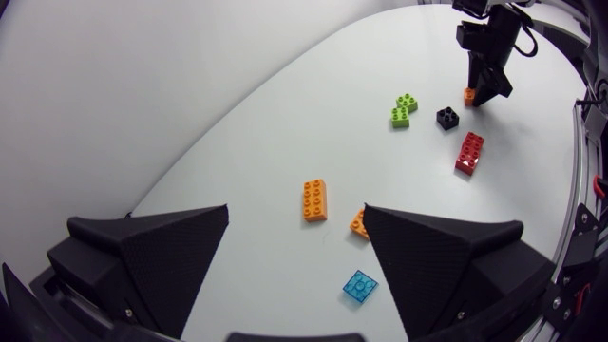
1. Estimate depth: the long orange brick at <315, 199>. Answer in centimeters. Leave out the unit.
31.8
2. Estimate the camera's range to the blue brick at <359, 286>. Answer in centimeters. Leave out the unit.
21.3
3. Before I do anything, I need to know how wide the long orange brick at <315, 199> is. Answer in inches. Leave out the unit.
1.4
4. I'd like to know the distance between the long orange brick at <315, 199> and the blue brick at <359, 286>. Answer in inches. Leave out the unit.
5.7
